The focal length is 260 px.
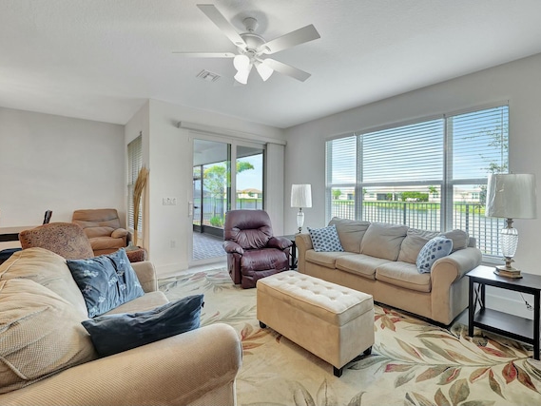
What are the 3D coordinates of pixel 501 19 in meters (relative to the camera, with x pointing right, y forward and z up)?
(1.90, 2.08, 1.51)

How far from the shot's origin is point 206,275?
4.07m

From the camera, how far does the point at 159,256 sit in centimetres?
416

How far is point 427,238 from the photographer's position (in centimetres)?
297

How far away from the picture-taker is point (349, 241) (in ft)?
12.0

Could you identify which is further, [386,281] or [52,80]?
[52,80]

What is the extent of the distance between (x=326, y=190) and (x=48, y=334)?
4.39m

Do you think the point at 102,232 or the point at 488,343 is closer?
the point at 488,343

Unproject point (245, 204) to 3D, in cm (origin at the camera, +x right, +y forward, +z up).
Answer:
(-49, 532, -4)

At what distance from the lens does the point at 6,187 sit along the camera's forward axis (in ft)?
15.4

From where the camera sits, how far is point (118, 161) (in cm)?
570

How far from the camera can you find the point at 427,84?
3.33 m

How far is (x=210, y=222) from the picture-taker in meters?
5.05

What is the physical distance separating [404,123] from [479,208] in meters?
1.48

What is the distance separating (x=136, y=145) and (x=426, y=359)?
5.32 m

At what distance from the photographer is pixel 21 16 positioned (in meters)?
2.24

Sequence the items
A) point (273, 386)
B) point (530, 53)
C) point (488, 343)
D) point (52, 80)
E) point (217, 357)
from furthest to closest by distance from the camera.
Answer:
point (52, 80) → point (530, 53) → point (488, 343) → point (273, 386) → point (217, 357)

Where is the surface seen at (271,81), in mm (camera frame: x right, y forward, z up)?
(20, 3370, 1561)

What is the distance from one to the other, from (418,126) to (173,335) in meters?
3.84

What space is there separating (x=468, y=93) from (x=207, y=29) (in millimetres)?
3020

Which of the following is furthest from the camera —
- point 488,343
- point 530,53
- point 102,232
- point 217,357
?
point 102,232

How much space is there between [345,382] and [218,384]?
1.08m

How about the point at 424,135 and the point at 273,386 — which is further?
the point at 424,135
